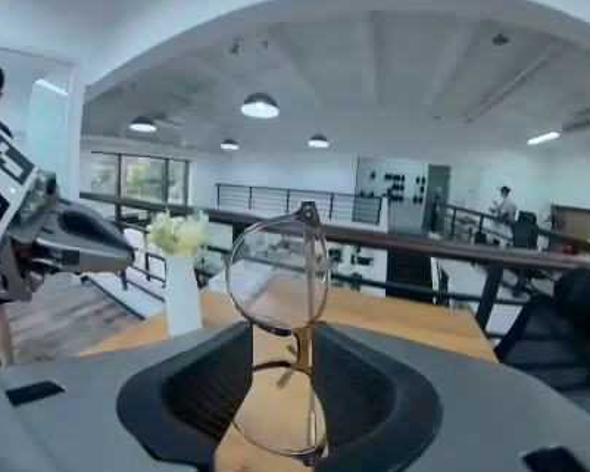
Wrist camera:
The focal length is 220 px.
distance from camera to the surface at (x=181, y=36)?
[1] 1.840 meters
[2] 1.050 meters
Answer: 2
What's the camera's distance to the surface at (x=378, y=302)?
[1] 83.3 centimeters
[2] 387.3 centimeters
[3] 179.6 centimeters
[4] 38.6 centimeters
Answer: 1
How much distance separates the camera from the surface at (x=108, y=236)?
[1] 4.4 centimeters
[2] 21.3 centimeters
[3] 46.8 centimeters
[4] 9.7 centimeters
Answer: 2
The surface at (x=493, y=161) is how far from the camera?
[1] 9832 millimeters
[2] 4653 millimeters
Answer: 2
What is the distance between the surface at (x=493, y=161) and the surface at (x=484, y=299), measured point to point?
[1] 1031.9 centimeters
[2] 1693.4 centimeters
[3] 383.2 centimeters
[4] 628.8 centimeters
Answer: 4
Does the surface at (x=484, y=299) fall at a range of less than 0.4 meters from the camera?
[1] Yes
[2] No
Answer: 2
